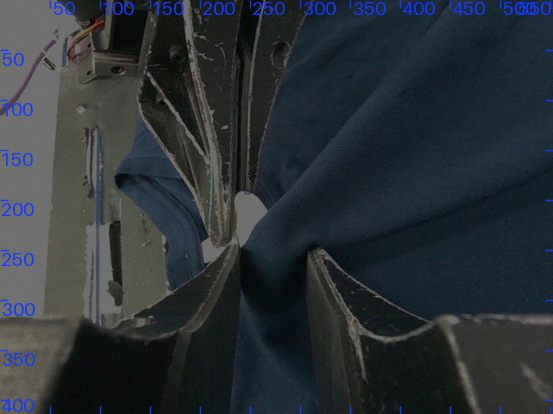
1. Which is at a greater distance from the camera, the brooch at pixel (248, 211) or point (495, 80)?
point (495, 80)
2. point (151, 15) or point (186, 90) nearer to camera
point (151, 15)
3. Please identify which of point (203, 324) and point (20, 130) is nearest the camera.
point (203, 324)
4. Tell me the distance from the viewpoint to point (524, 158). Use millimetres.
167 millimeters
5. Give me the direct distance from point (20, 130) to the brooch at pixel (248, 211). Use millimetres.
357 millimeters
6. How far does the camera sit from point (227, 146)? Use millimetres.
142 millimeters
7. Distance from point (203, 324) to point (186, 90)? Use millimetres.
118 millimeters
